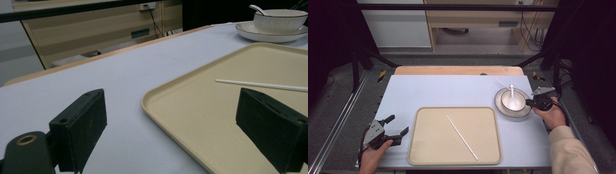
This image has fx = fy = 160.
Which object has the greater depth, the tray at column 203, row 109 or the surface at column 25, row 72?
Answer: The surface at column 25, row 72.
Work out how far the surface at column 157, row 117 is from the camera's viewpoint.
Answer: 21.6 cm.
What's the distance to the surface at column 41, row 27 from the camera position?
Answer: 109.8 cm.
